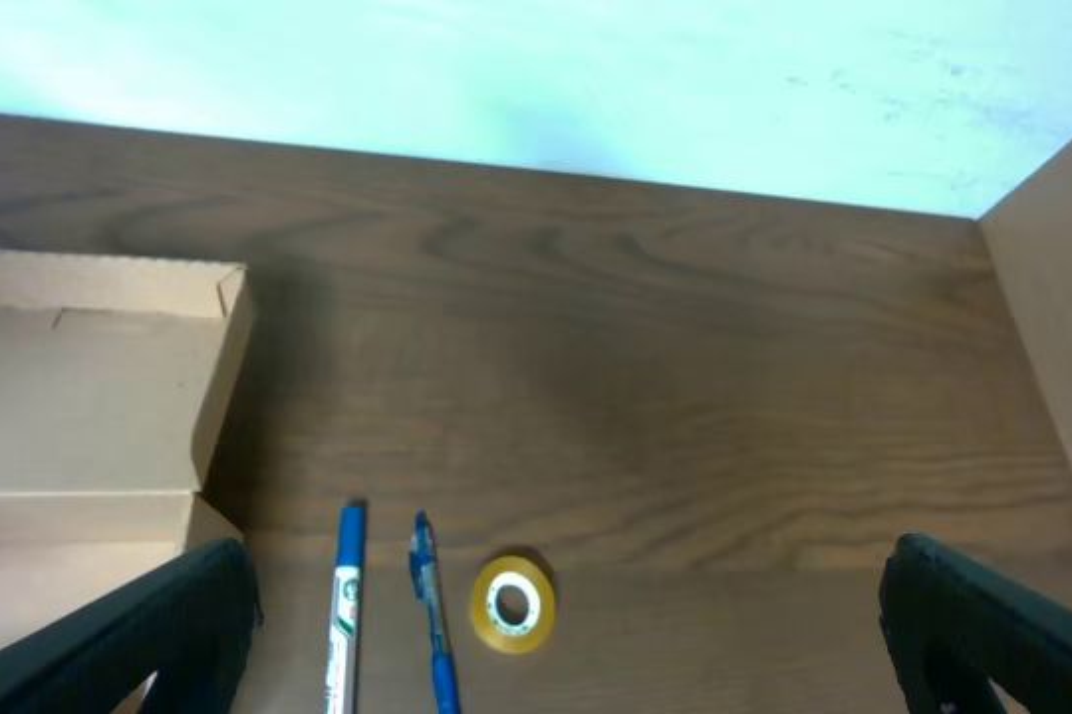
> In a 1x2 grid whose cells are indexed by increasing x, which cell contains the box at (90,344), column 0 or column 1?
column 0
> If this image were displayed normally, would the part of the box at (90,344) show up on the right or left half?
left
